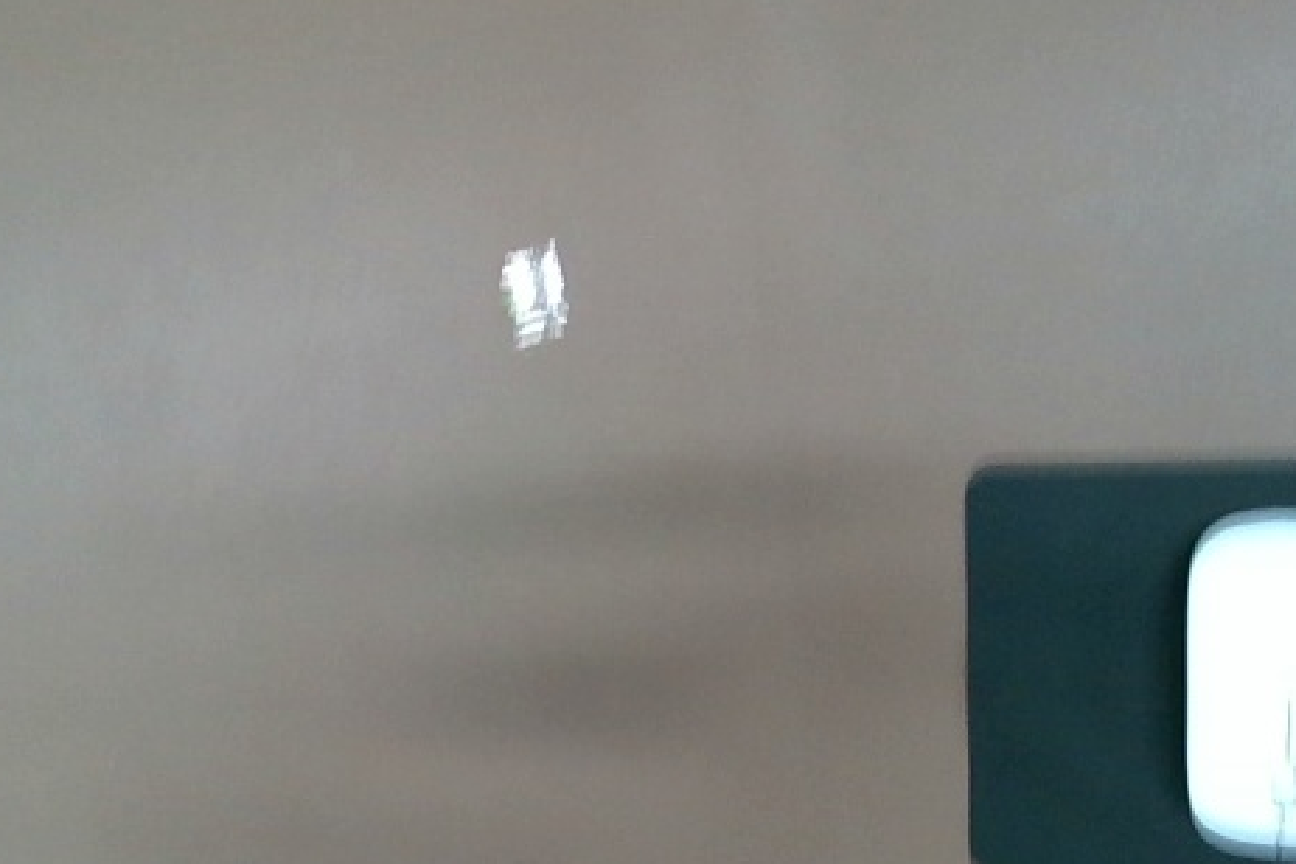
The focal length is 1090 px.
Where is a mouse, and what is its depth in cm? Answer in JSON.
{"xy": [1291, 604], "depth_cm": 35.1}
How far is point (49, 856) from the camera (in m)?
0.609
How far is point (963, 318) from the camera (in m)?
0.389
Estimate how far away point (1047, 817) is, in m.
0.405
